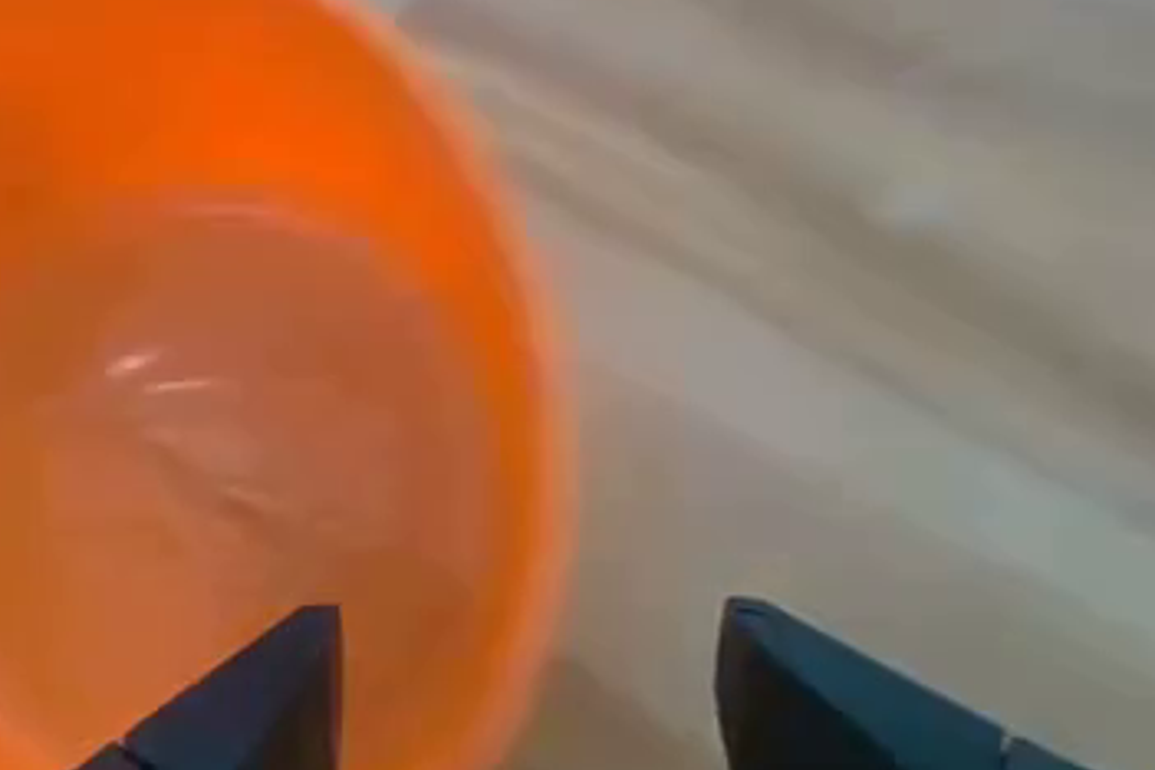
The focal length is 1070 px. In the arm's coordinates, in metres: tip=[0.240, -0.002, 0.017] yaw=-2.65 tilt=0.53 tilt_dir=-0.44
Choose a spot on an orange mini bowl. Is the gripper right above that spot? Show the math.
Orange mini bowl: at (57, 393)
Spot straight below the gripper: (606, 616)
Error right in the picture ≈ -0.068 m
Error up in the picture ≈ 0.028 m
Picture right, in the arm's axes = (cos(yaw), sin(yaw)) = (cos(-2.65), sin(-2.65)) = (-0.882, -0.472)
Picture up, in the arm's axes = (-sin(yaw), cos(yaw)) = (0.472, -0.882)
Move = error right × picture right + error up × picture up = -0.068 × (-0.882, -0.472) + 0.028 × (0.472, -0.882) = (0.073, 0.007) m
Goal = tip + move = (0.240, -0.002) + (0.073, 0.007) = (0.313, 0.005) m
Length of the move = √(0.073² + 0.007²) = 0.073 m
Lined up (within 0.02 m)? 0.073 ≥ 0.02, so no
